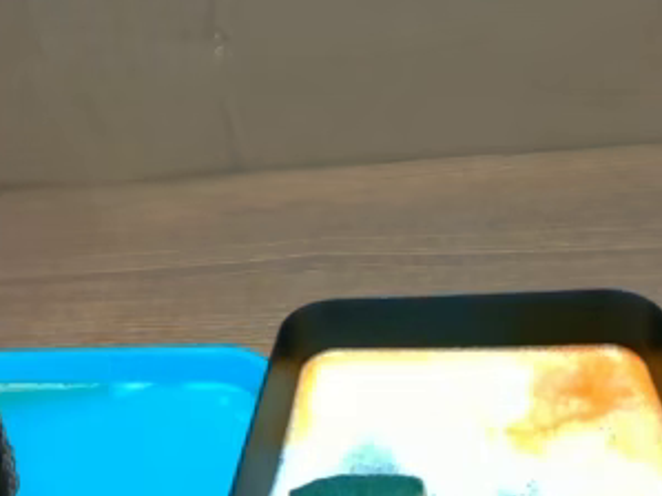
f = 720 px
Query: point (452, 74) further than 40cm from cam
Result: Yes
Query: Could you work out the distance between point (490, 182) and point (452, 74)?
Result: Approx. 9.5cm
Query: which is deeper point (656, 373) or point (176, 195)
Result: Point (176, 195)
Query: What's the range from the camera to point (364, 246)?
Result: Approx. 51.3cm
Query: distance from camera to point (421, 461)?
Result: Approx. 32.3cm
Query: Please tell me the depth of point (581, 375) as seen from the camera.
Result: Approx. 35.5cm
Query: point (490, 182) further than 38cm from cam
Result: Yes
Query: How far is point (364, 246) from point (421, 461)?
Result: Approx. 21.3cm
